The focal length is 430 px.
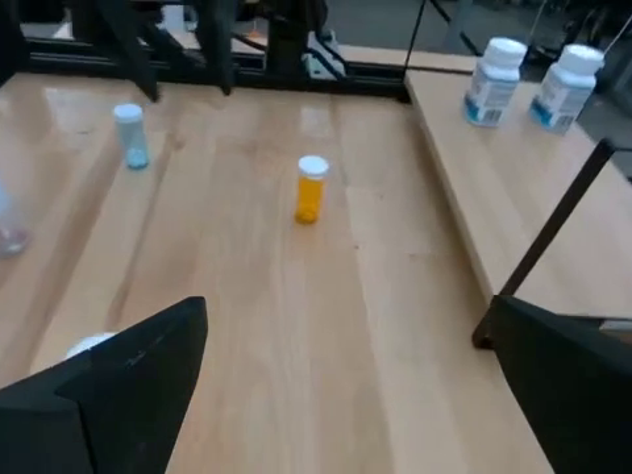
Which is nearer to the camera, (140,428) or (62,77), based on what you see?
(140,428)

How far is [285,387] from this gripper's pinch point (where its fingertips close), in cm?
19.7

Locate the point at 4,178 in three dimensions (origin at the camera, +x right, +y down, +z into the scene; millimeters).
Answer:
(-302, -57, 401)

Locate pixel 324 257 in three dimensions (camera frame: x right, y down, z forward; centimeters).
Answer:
(0.7, 1.8, 37.6)

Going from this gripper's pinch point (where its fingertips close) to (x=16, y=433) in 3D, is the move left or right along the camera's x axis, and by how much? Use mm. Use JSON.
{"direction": "left", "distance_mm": 41}

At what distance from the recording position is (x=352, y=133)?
532 mm

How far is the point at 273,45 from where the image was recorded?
565mm

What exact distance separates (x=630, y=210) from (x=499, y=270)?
17.9cm

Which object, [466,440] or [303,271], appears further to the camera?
[303,271]

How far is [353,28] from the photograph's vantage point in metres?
3.193

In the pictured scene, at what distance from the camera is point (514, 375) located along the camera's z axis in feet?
0.314

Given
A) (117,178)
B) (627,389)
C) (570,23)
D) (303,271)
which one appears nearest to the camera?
(627,389)

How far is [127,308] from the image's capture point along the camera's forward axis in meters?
0.314

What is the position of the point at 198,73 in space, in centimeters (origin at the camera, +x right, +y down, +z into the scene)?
(-15.9, -22.1, 56.8)

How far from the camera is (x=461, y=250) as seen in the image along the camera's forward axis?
1.324ft

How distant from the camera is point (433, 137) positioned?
458 millimetres

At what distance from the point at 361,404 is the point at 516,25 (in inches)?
157.79

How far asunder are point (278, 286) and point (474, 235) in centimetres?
16.6

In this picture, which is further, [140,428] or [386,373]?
[386,373]

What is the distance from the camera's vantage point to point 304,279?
356 millimetres

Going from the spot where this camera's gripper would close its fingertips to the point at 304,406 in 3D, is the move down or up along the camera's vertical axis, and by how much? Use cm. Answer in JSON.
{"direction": "down", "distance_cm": 9.2}

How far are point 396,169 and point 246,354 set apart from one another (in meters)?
0.285

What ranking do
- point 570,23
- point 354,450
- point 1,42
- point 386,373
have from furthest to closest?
point 570,23, point 1,42, point 386,373, point 354,450

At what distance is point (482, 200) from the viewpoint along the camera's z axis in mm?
387

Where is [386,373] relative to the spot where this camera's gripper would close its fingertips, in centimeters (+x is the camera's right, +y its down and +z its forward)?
(4.2, 7.8, 19.4)

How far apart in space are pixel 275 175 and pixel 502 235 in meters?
0.229
